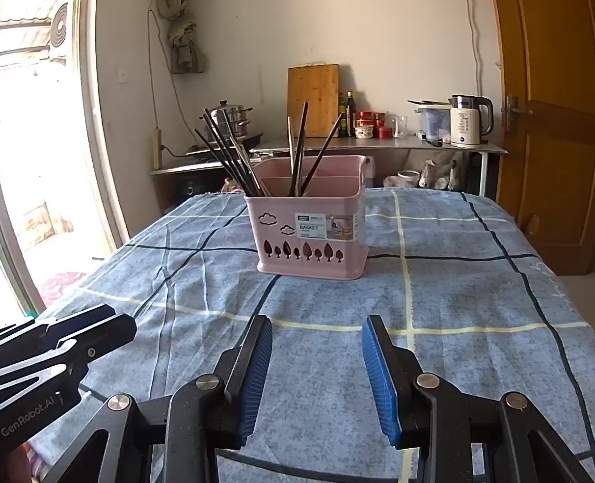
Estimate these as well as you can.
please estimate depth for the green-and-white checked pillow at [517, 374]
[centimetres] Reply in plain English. I don't see the green-and-white checked pillow anywhere in the frame.
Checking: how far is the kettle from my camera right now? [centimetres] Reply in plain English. Looking through the camera, the kettle is about 108.3 cm away.
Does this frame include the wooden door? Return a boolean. True
